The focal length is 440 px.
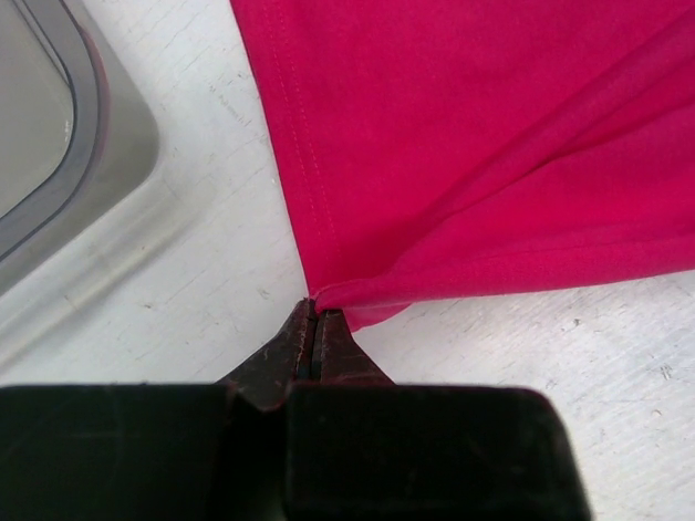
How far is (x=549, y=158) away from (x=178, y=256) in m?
0.184

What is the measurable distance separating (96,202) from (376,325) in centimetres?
16.0

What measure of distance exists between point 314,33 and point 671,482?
266 mm

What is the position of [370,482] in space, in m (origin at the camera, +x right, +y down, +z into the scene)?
(0.002, 0.016, 0.030)

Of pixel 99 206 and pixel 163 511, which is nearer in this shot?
pixel 163 511

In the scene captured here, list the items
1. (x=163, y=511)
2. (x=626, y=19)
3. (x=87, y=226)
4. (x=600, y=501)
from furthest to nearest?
(x=87, y=226) → (x=600, y=501) → (x=626, y=19) → (x=163, y=511)

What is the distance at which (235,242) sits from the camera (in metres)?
0.218

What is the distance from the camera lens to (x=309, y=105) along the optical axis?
0.205m

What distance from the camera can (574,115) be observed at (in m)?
0.188

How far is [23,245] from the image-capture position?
13.5 centimetres

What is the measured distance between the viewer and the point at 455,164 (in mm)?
200

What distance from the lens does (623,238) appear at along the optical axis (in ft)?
0.620

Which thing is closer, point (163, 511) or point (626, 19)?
point (163, 511)

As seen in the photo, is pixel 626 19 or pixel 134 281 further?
pixel 134 281

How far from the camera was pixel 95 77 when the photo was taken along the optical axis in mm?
127

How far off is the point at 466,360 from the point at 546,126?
0.112 metres

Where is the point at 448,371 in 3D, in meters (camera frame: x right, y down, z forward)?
(0.049, 0.054, 0.211)

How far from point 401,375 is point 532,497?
0.189 meters

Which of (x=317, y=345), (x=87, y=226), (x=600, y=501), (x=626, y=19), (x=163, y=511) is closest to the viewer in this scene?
(x=163, y=511)

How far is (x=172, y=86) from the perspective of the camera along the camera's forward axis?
0.702 feet

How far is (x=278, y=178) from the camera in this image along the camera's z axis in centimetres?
21.2

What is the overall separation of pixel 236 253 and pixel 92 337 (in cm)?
9.8

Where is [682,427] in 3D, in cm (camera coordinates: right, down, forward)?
(15.3, 7.6, 20.0)
